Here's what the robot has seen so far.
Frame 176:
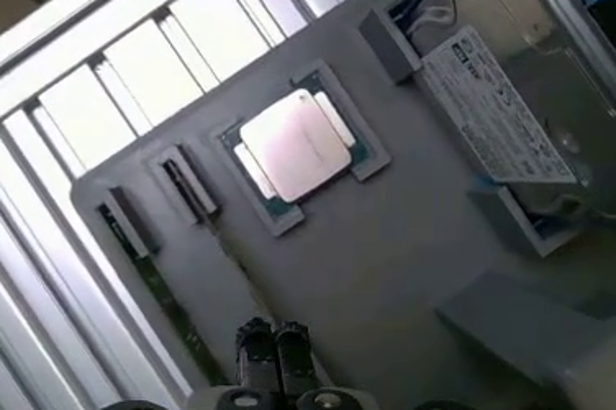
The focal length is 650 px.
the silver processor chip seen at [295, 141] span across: 2.0 inches
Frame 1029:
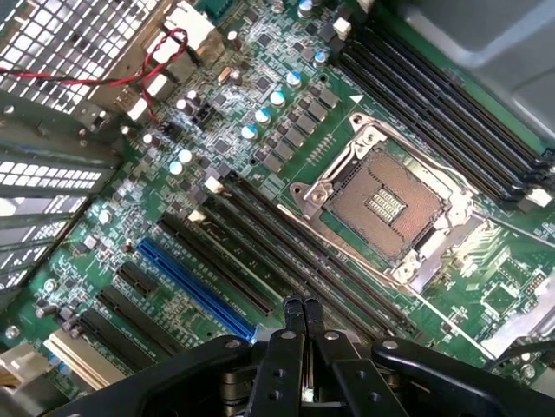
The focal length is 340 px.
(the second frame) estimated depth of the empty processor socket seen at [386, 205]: 8.2 inches
